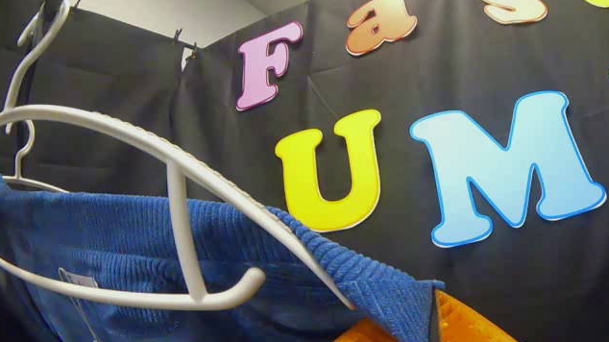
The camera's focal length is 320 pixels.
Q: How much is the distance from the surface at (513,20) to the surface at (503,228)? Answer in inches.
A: 22.9 in
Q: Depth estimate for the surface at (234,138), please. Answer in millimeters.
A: 968 mm
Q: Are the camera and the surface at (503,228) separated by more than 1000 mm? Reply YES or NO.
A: NO
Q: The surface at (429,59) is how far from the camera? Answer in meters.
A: 0.655 m
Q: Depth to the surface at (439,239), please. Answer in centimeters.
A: 51.9 cm
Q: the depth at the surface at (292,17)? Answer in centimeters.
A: 99.5 cm
